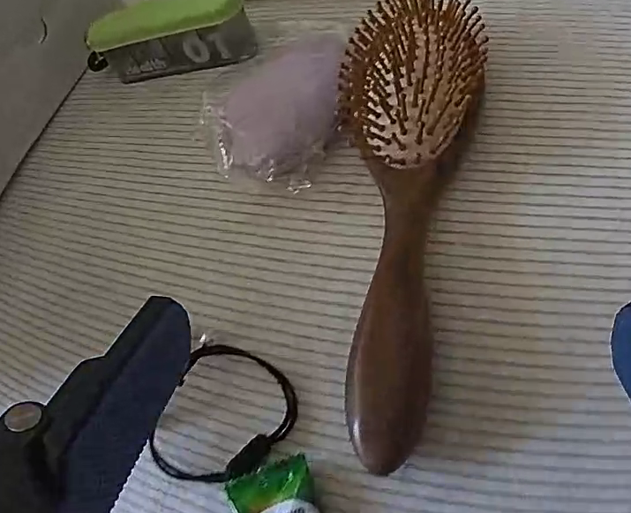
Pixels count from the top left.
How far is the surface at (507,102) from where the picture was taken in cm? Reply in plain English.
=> From the viewpoint of this photo, the surface at (507,102) is 23 centimeters away.
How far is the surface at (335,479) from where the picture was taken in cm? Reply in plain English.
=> From the viewpoint of this photo, the surface at (335,479) is 18 centimeters away.
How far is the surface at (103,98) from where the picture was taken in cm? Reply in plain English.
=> From the viewpoint of this photo, the surface at (103,98) is 33 centimeters away.
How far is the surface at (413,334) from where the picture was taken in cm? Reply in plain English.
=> From the viewpoint of this photo, the surface at (413,334) is 18 centimeters away.
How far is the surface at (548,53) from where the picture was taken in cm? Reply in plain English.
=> From the viewpoint of this photo, the surface at (548,53) is 23 centimeters away.
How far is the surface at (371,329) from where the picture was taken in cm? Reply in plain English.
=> From the viewpoint of this photo, the surface at (371,329) is 18 centimeters away.
